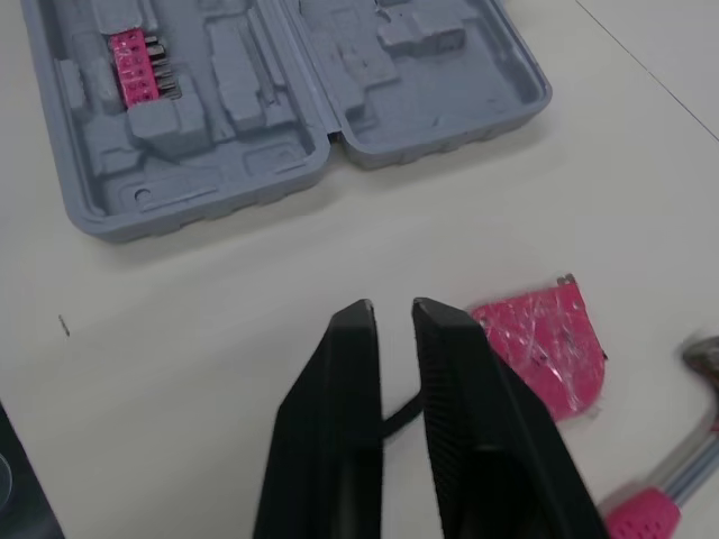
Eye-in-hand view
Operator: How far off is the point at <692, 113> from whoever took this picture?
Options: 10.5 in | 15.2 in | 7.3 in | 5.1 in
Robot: 10.5 in
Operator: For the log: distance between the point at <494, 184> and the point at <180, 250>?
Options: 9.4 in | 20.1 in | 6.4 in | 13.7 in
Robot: 6.4 in
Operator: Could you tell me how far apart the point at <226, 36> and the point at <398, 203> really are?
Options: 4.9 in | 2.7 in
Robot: 4.9 in
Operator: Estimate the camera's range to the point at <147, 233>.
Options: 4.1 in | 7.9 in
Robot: 7.9 in
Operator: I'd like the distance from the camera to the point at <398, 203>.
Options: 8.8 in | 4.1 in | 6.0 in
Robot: 8.8 in
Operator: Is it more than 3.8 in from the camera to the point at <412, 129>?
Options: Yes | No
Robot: Yes
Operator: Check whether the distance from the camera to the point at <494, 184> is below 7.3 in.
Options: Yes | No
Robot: No
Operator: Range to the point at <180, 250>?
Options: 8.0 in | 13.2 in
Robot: 8.0 in
